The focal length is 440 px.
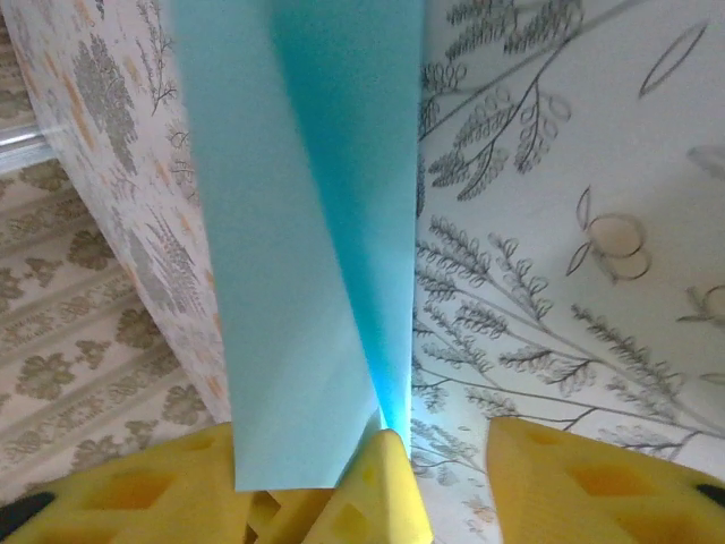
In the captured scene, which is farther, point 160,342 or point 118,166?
point 160,342

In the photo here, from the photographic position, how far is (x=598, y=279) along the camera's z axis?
0.088 meters

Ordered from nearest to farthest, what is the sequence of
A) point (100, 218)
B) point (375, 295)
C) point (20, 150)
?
1. point (375, 295)
2. point (100, 218)
3. point (20, 150)

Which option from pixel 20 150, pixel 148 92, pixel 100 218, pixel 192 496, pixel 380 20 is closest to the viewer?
pixel 192 496

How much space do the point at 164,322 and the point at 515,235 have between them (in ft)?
1.835

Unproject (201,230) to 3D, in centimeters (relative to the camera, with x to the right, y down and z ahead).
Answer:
(-10.1, -2.5, 27.0)

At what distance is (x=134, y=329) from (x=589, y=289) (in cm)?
73.5

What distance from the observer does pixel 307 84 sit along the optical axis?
0.305 ft

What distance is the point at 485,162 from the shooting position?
0.095m

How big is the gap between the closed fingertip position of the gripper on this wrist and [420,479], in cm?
12.2

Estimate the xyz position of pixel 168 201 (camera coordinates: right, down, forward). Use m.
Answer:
(-0.133, -0.047, 0.296)

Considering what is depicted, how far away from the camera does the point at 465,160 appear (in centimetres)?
9.9

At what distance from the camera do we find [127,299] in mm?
698

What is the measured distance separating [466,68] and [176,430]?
0.739 metres

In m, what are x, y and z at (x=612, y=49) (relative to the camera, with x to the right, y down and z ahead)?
(0.038, -0.035, 0.068)

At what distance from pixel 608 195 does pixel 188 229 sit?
10.47 inches

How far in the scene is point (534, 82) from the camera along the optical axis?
80 mm

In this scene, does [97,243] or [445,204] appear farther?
[97,243]

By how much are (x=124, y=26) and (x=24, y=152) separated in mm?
594

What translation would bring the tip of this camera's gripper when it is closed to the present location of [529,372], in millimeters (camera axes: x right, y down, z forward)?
(41, -9, 22)

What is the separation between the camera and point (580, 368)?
0.334 feet

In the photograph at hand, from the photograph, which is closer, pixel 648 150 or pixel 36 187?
pixel 648 150

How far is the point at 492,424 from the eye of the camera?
0.090 metres

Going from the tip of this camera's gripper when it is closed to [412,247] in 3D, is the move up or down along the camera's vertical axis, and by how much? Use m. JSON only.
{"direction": "up", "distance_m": 0.042}

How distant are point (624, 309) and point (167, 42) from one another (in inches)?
7.78

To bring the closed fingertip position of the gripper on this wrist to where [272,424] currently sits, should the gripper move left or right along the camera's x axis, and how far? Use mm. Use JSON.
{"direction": "left", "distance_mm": 20}

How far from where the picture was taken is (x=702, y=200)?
0.225 ft
